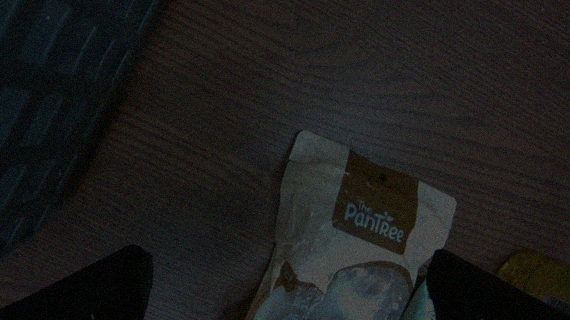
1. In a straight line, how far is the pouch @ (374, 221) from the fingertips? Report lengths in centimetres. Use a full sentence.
The pouch @ (374, 221) sits 13.8 centimetres from the gripper's fingertips.
